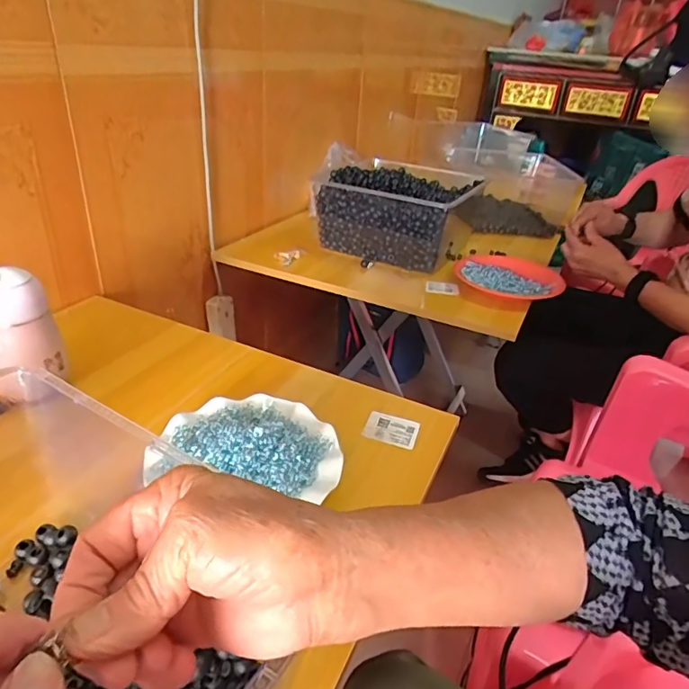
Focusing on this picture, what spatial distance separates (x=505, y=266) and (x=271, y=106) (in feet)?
2.379

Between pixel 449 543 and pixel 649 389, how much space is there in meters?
0.654

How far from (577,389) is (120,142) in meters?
0.927

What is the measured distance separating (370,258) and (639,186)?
120.2cm

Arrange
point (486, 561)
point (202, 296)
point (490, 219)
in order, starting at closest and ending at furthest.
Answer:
point (486, 561) → point (202, 296) → point (490, 219)

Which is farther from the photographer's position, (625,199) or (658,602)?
(625,199)

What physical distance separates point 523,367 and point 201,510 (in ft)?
3.020

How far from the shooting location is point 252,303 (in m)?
1.456

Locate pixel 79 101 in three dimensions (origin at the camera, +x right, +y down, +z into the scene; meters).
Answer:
(-0.360, -0.331, 0.703)

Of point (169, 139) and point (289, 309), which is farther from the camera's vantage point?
point (289, 309)

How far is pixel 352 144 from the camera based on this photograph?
5.027 ft

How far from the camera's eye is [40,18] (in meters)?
0.628

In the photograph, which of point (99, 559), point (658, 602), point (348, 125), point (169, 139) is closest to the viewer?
point (99, 559)

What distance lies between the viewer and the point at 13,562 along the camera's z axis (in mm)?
405

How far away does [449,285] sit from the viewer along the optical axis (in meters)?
0.943

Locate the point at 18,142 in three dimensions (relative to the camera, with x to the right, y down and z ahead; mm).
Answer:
(-406, -251, 644)

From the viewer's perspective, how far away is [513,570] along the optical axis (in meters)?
0.244

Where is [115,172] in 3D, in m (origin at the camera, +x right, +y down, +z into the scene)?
(-0.351, -0.264, 0.793)

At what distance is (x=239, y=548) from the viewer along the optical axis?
191 millimetres

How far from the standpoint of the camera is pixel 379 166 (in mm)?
1215

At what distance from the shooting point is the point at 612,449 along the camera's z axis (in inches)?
31.24

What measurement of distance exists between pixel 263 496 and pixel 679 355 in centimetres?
81.7

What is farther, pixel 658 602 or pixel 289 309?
pixel 289 309
